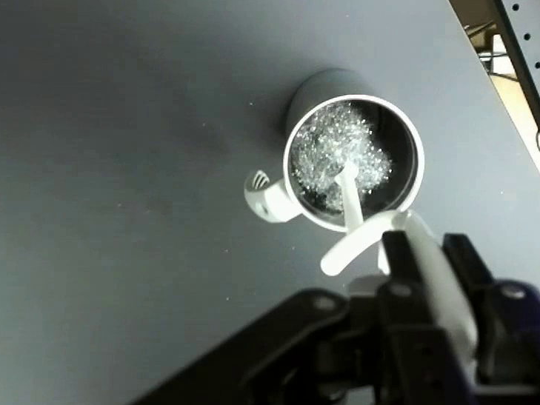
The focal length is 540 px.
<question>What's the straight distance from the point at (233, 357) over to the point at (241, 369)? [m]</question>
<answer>0.004 meters</answer>
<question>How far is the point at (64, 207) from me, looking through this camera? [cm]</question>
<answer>59.1 centimeters</answer>
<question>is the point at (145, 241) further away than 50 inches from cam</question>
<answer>Nope</answer>
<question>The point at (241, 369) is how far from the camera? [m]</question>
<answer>0.099 meters</answer>
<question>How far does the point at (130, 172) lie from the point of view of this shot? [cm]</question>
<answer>57.5 centimeters</answer>
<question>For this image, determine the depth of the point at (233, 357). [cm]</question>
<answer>10.2 centimeters</answer>
